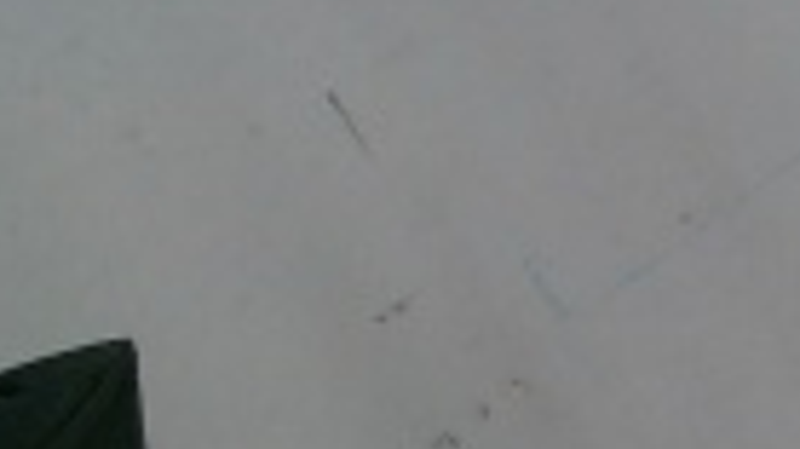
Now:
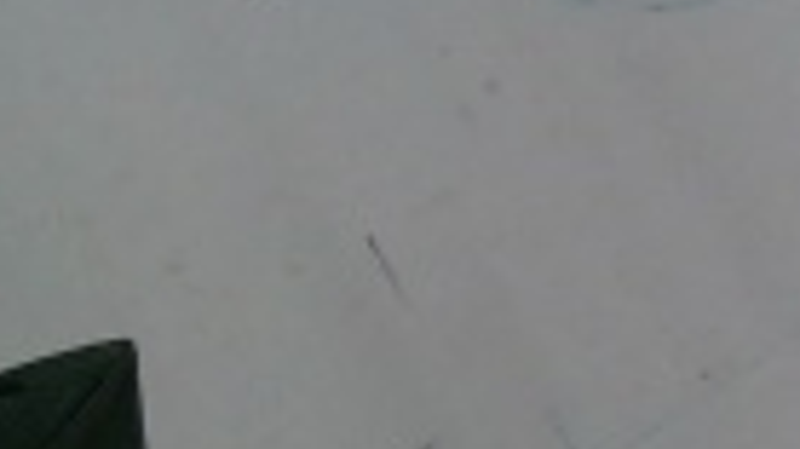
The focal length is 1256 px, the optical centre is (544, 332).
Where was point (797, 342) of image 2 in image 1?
[779, 182]
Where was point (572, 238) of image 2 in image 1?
[541, 86]
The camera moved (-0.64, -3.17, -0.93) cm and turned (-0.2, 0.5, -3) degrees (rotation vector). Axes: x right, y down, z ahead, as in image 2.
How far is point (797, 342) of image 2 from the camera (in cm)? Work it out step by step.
Match in image 1: (779, 182)
Lens distortion: small
Corrected for the turn = (779, 182) rotated by (0.2, -0.5, 3) degrees = (775, 190)
Shift in y = 190 - 342 = -152 px
Pixels from centre = 190 - 332 = -142 px
Depth = (focal length · move down - pixels from centre · move ahead) / shift = (1256 · (-3.17) - (-142) · (-0.93)) / (-152) = (-3981.52 - 132.06) / (-152) = -4113.58 / (-152) = 27.1 cm
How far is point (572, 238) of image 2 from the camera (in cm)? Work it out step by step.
Match in image 1: (541, 86)
Lens distortion: small
Corrected for the turn = (541, 86) rotated by (0.2, -0.5, 3) degrees = (543, 81)
Shift in y = 81 - 238 = -157 px
Pixels from centre = 81 - 332 = -251 px
Depth = (focal length · move down - pixels from centre · move ahead) / shift = (1256 · (-3.17) - (-251) · (-0.93)) / (-157) = (-3981.52 - 233.43) / (-157) = -4214.95 / (-157) = 26.8 cm
